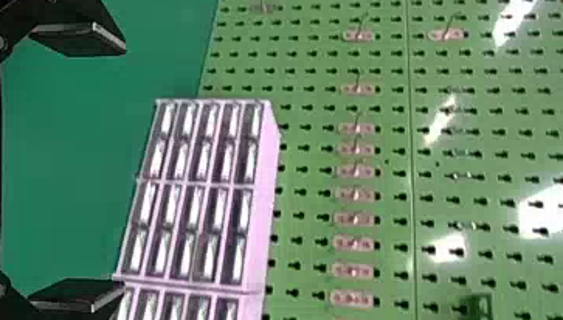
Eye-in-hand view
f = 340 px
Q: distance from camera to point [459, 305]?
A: 57.3 cm
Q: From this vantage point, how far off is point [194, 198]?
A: 55.3 cm
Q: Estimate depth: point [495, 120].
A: 68.8 cm
